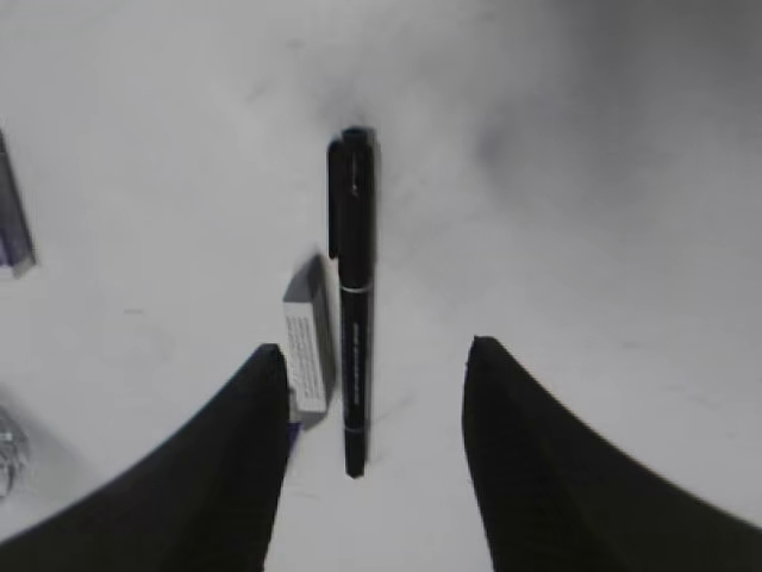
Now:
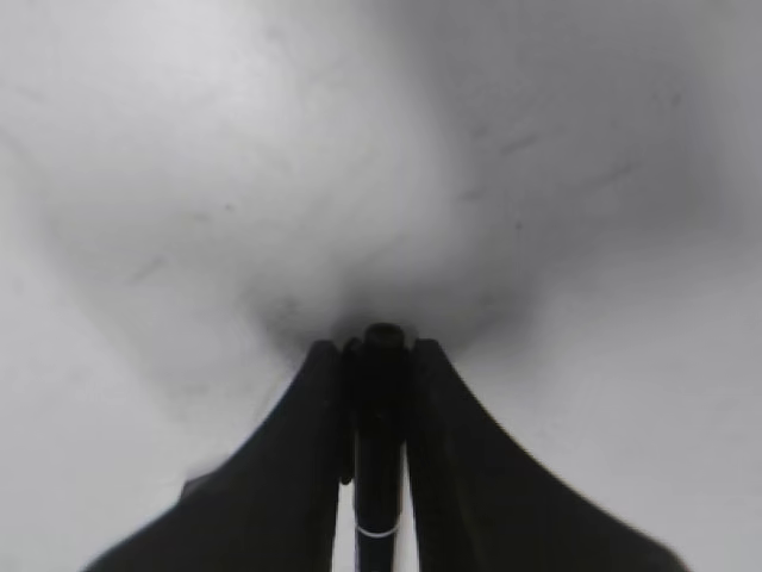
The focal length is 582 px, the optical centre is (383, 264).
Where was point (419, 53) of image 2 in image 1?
out of view
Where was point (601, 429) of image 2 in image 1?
[584, 223]
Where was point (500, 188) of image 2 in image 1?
[497, 18]
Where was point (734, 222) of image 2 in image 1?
[675, 40]
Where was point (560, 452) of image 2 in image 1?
[552, 243]
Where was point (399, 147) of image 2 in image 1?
out of view
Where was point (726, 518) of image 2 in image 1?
[694, 309]
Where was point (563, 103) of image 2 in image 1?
out of view
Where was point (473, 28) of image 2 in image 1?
out of view
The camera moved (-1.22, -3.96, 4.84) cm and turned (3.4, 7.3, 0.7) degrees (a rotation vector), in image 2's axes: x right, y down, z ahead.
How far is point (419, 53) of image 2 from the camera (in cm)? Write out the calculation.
Match in image 1: out of view, so can't triangulate
Estimated depth ≈ 9.4 cm
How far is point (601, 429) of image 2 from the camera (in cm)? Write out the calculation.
Match in image 1: (584, 223)
Lens distortion: small
Without the rotation = (584, 223) rotated by (-3.4, -7.3, -0.7) degrees = (503, 257)
Disparity in y = 257 - 429 = -172 px
Pixels from centre = 257 - 264 = -7 px
Depth = (focal length × move down - pixels from centre × move ahead) / disparity = (582 × (-3.96) - (-7) × 4.84) / (-172) = (-2304.72 - (-33.88)) / (-172) = -2270.84 / (-172) = 13.2 cm
